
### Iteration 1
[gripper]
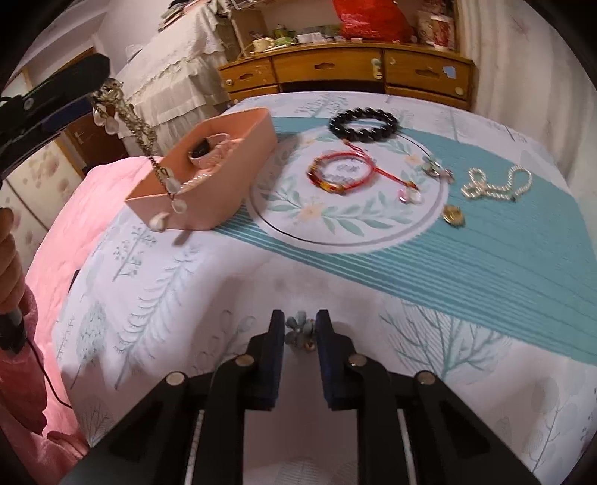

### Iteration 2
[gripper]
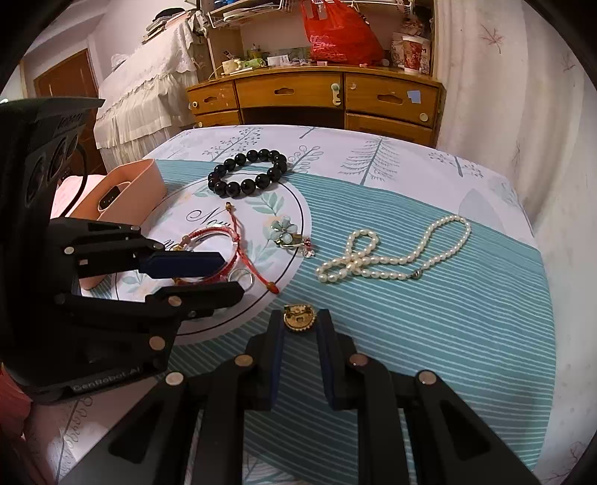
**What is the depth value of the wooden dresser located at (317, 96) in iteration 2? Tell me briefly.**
Its depth is about 71cm.

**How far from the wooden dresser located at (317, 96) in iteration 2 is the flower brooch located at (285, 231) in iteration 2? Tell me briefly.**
80cm or so.

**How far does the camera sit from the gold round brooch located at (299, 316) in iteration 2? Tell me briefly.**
Roughly 13cm from the viewpoint.

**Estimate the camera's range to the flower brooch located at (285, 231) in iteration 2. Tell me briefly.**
Roughly 18cm.

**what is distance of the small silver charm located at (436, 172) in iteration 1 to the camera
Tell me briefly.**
It's roughly 18cm from the lens.

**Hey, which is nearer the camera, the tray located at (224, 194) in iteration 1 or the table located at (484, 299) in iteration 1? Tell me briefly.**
The table, it seems.

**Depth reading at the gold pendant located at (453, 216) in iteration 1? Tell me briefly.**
Estimated at 15cm.

